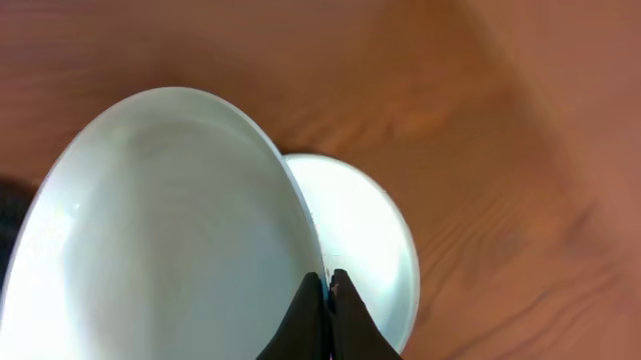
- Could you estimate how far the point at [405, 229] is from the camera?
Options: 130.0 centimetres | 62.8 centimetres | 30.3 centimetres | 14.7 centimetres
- 30.3 centimetres
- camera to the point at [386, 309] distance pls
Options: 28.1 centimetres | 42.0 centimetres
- 28.1 centimetres
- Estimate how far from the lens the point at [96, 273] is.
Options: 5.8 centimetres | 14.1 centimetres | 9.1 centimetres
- 14.1 centimetres
